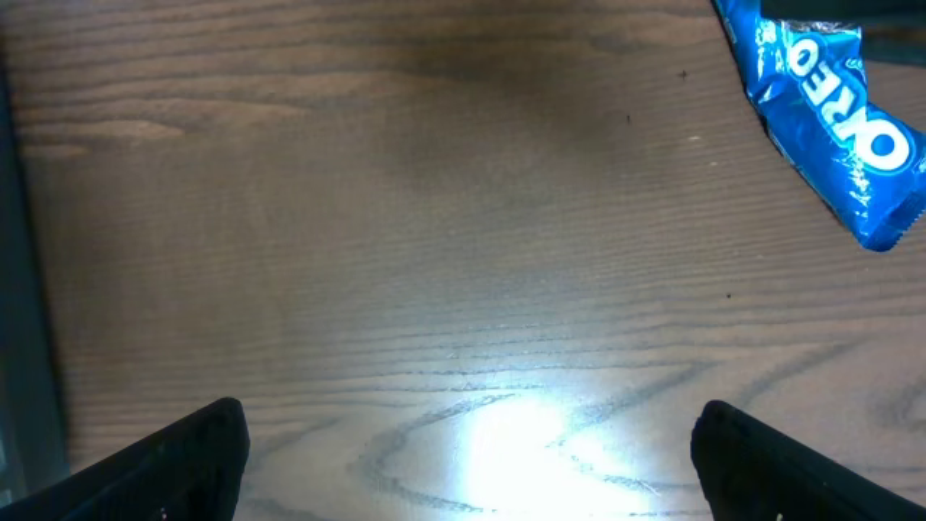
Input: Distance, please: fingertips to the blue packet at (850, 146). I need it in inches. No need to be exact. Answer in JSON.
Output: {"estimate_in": 10}
